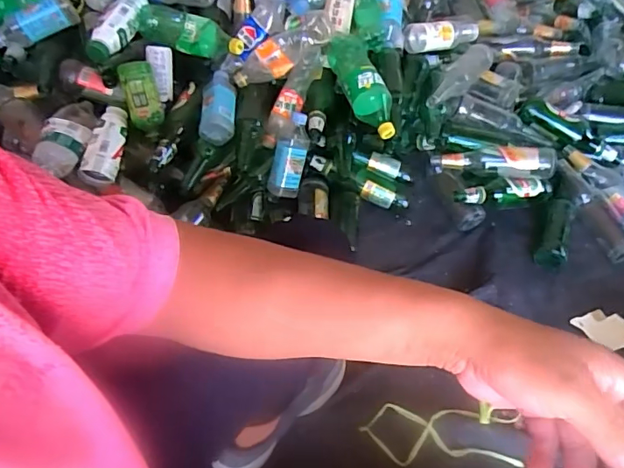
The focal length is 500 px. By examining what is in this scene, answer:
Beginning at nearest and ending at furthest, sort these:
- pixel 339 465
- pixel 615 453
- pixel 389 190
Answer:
pixel 615 453
pixel 339 465
pixel 389 190

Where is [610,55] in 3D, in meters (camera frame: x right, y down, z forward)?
(0.767, -0.458, 1.262)

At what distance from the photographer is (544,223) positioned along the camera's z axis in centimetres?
108.9

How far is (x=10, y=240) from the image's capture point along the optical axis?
289mm

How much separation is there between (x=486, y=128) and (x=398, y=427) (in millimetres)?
702

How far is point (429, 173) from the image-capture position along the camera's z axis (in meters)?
1.171

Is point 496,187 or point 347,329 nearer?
point 347,329

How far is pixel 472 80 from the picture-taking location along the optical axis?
1.152 m

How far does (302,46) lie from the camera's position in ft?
3.386

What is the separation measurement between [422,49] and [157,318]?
1012 mm

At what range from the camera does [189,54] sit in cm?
106.4

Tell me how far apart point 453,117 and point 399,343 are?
909 millimetres

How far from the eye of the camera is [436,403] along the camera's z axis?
852 mm

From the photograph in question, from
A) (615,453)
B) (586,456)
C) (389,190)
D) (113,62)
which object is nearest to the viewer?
(615,453)

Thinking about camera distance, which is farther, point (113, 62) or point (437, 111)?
point (437, 111)

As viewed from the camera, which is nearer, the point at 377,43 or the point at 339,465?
the point at 339,465

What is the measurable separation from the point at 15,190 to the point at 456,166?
3.134 ft

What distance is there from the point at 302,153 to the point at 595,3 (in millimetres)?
947

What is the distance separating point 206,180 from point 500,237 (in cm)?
65.2

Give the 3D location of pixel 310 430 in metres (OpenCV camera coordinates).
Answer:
(-0.002, 0.343, 0.873)

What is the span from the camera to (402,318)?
34.7 centimetres

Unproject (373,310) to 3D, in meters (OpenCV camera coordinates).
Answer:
(0.044, 0.054, 0.354)

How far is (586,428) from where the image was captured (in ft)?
0.944
